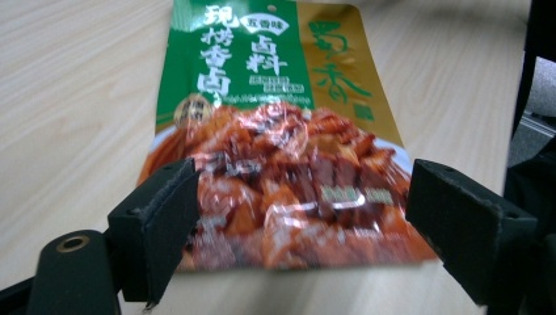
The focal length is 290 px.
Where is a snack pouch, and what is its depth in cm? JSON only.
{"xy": [273, 110], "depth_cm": 18.2}
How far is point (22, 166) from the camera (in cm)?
15.8
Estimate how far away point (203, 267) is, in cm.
13.3
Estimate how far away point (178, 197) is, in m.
0.079
